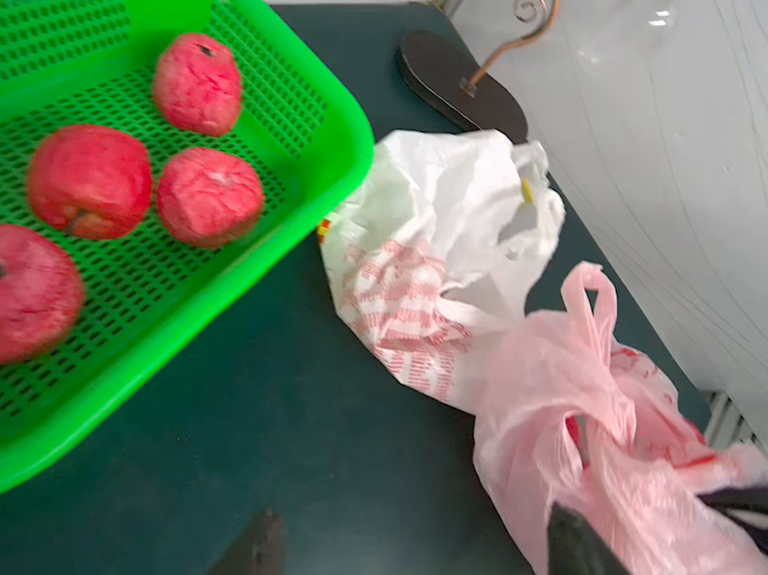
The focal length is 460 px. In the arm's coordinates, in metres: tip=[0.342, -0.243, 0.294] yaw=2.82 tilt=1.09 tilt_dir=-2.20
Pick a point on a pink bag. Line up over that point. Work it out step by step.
Pink bag: pixel (566, 374)
Going straight down, the gripper lands at: (210, 562)
Error right in the picture ≈ 0.194 m
Error up in the picture ≈ 0.106 m
Picture right, in the arm's axes = (cos(yaw), sin(yaw)) = (cos(2.82), sin(2.82)) = (-0.949, 0.316)
Picture up, in the arm's axes = (-sin(yaw), cos(yaw)) = (-0.316, -0.949)
Move = error right × picture right + error up × picture up = 0.194 × (-0.949, 0.316) + 0.106 × (-0.316, -0.949) = (-0.218, -0.039) m
Target = tip + move = (0.342, -0.243) + (-0.218, -0.039) = (0.124, -0.282) m
Length of the move = √((-0.218)² + (-0.039)²) = 0.221 m
Already lined up (within 0.02 m)? 0.221 ≥ 0.02, so no
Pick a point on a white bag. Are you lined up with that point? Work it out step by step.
White bag: pixel (437, 245)
Going straight down, the gripper lands at: (210, 562)
Error right in the picture ≈ 0.139 m
Error up in the picture ≈ 0.239 m
Picture right, in the arm's axes = (cos(yaw), sin(yaw)) = (cos(2.82), sin(2.82)) = (-0.949, 0.316)
Picture up, in the arm's axes = (-sin(yaw), cos(yaw)) = (-0.316, -0.949)
Move = error right × picture right + error up × picture up = 0.139 × (-0.949, 0.316) + 0.239 × (-0.316, -0.949) = (-0.207, -0.183) m
Target = tip + move = (0.342, -0.243) + (-0.207, -0.183) = (0.135, -0.426) m
Length of the move = √((-0.207)² + (-0.183)²) = 0.276 m
Lined up (within 0.02 m)? 0.276 ≥ 0.02, so no
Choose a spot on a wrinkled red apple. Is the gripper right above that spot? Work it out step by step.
Wrinkled red apple: pixel (1, 282)
Going straight down, the gripper lands at: (210, 562)
Error right in the picture ≈ -0.143 m
Error up in the picture ≈ 0.120 m
Picture right, in the arm's axes = (cos(yaw), sin(yaw)) = (cos(2.82), sin(2.82)) = (-0.949, 0.316)
Picture up, in the arm's axes = (-sin(yaw), cos(yaw)) = (-0.316, -0.949)
Move = error right × picture right + error up × picture up = -0.143 × (-0.949, 0.316) + 0.120 × (-0.316, -0.949) = (0.098, -0.159) m
Target = tip + move = (0.342, -0.243) + (0.098, -0.159) = (0.440, -0.402) m
Length of the move = √(0.098² + (-0.159)²) = 0.187 m
Lined up (within 0.02 m)? 0.187 ≥ 0.02, so no
